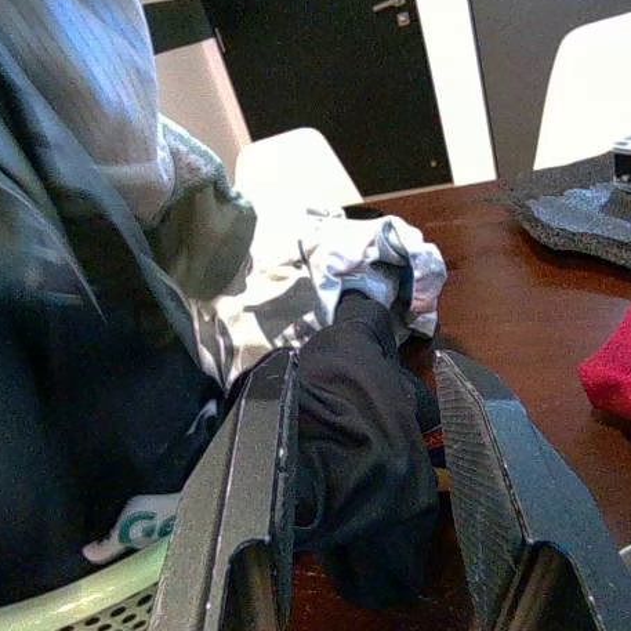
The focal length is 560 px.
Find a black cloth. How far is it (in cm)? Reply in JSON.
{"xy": [356, 450], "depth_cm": 20.5}
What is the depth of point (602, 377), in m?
0.278
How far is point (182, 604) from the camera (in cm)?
6.3
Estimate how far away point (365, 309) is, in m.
0.296
